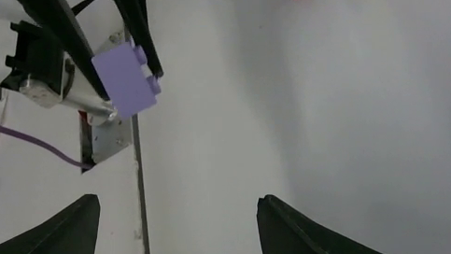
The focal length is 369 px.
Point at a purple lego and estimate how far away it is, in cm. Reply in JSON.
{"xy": [126, 81], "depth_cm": 17.5}
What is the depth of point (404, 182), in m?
0.268
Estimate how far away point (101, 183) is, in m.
0.530
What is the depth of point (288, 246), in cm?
11.0
